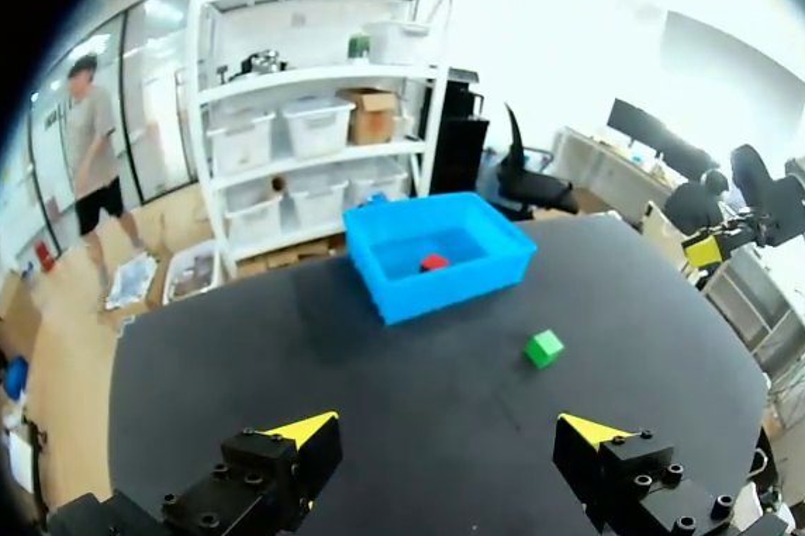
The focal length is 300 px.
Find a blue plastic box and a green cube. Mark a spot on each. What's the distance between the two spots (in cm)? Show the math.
Blue plastic box: at (393, 235), depth ≈ 45.0 cm
Green cube: at (545, 345), depth ≈ 33.7 cm
Offset in the image plane ≈ 25.5 cm
Depth offset = 45.0 - 33.7 = 11.3 cm
Distance = sqrt(offset in the image plane^2 + depth offset^2) = sqrt(25.5^2 + 11.3^2) = 27.9 cm
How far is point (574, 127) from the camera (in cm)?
217.3
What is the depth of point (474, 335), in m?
0.37
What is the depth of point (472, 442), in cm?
27.2
